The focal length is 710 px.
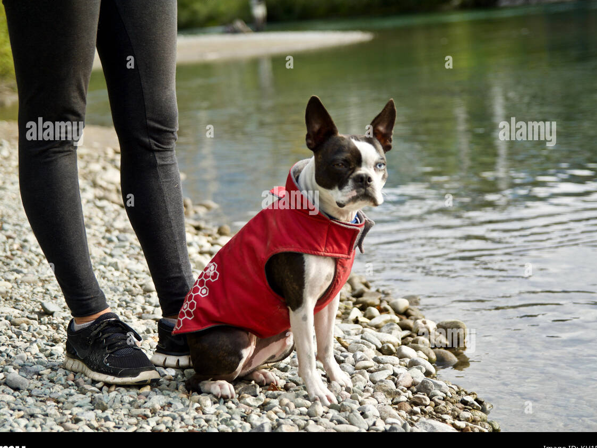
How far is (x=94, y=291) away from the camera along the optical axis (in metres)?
2.91

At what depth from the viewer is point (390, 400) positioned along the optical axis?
309 cm

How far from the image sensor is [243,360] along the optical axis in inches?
114

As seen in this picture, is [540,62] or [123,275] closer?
[123,275]

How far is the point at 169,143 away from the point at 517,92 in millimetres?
10199

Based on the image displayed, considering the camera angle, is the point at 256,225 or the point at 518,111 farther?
the point at 518,111

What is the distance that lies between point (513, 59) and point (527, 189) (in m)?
11.0

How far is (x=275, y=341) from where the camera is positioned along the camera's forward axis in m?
3.09

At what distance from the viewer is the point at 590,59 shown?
14.8m

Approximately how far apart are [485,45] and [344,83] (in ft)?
24.4

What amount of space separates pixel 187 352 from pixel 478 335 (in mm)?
1826

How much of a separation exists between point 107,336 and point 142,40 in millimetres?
1187

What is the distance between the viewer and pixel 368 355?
11.8 feet

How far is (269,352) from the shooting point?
309 cm

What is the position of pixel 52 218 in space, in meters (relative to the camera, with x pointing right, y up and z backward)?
(-0.94, 0.02, -2.69)

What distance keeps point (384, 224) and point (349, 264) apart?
132 inches

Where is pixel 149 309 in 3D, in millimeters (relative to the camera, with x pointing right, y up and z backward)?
(-845, -487, -4036)

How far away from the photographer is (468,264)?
5.13m

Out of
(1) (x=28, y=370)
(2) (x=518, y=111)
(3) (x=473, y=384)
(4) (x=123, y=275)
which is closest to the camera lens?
(1) (x=28, y=370)

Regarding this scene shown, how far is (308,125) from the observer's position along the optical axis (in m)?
2.81

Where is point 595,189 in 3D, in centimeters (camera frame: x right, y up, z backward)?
(267, 31, -642)

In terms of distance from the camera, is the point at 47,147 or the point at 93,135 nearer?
the point at 47,147

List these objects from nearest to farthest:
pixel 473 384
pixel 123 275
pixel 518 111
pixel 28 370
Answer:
pixel 28 370, pixel 473 384, pixel 123 275, pixel 518 111
